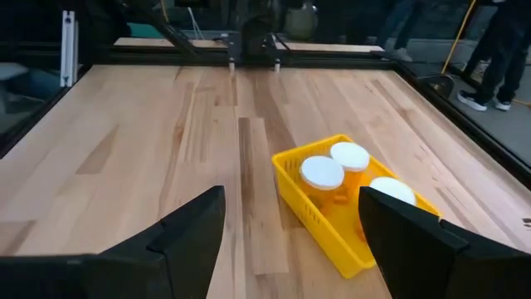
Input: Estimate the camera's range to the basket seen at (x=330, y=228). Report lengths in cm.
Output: About 24.3cm.
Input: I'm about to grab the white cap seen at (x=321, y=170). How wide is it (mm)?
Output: About 45mm.
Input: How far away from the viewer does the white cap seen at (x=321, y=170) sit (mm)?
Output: About 281mm.
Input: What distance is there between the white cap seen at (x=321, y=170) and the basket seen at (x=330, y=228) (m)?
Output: About 0.063m.
